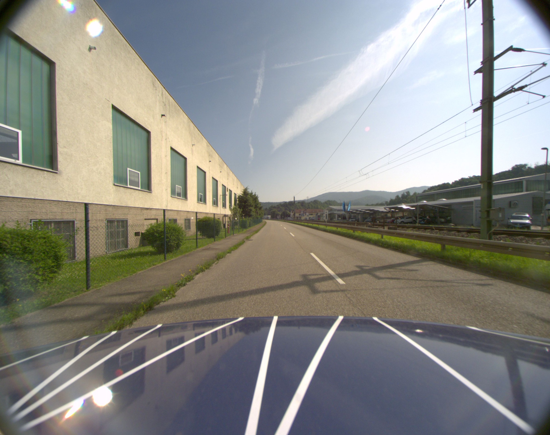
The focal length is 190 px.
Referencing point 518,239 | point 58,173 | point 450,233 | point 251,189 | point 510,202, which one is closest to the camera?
point 58,173

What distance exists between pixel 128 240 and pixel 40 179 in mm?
4723

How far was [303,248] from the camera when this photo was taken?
1034cm

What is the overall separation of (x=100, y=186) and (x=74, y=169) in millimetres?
1265

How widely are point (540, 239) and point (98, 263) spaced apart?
17936 millimetres

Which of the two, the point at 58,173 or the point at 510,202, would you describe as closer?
the point at 58,173

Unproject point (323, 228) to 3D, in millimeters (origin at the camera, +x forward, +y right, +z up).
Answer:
(22147, 5452, -1017)

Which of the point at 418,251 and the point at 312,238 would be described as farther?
the point at 312,238

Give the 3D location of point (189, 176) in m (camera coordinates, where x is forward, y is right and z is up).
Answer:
(18.73, -8.38, 4.18)

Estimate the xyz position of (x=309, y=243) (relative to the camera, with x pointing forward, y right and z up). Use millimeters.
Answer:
(12125, 2066, -1489)

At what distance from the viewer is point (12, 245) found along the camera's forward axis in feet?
11.1

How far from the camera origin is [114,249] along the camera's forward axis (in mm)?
9650

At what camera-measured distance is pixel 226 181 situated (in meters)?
34.9

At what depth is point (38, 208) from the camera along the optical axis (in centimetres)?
641

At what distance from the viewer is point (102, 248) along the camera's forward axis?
8.83m

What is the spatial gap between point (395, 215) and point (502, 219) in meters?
45.9

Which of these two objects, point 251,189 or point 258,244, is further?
point 251,189

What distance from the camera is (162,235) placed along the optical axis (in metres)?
7.94

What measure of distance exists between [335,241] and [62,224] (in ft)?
42.4

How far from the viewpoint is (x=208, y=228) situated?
13.8 m

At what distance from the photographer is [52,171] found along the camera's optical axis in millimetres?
6970

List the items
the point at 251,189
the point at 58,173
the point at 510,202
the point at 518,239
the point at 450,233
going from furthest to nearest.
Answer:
the point at 251,189 → the point at 510,202 → the point at 450,233 → the point at 518,239 → the point at 58,173

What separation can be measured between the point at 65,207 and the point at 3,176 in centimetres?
188
